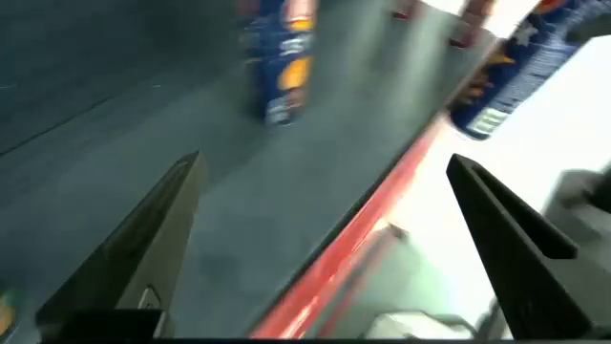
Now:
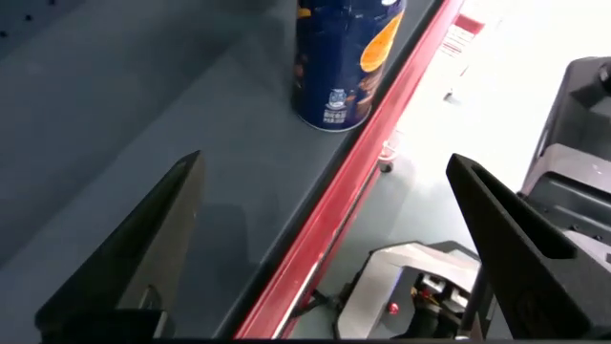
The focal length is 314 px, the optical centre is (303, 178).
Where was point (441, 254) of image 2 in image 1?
[444, 327]
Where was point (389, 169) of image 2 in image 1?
[402, 237]
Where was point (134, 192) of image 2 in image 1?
[203, 235]
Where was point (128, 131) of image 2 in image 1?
[203, 192]
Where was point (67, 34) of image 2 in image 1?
[171, 119]
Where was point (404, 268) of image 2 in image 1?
[406, 335]
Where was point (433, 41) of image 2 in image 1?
[428, 148]
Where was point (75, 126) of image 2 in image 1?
hidden
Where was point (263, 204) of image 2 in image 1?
[288, 256]
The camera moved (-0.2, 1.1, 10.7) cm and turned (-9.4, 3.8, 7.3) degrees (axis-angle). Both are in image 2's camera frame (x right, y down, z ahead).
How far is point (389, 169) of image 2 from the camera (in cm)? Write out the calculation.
Same point in image 1: (402, 237)
Lens distortion: small
Without the rotation = (402, 237) rotated by (9.4, -3.8, -7.3) degrees = (382, 173)
Parallax in x = 382 - 389 = -7 px, too small to triangulate
Depth by eye: about 126.0 cm
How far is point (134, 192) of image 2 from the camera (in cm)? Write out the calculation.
Same point in image 1: (203, 235)
Lens distortion: small
Without the rotation = (203, 235) rotated by (9.4, -3.8, -7.3) degrees = (187, 197)
Parallax in x = 187 - 134 = 53 px
Pixels from centre = 187 - 303 = -116 px
Depth = (focal length * move right - pixels from centre * move ahead) / parallax = (314 * (-0.2) - (-116) * 10.7) / 53 = (-62.8 - (-1241.2)) / 53 = 1178.4 / 53 = 22.2 cm
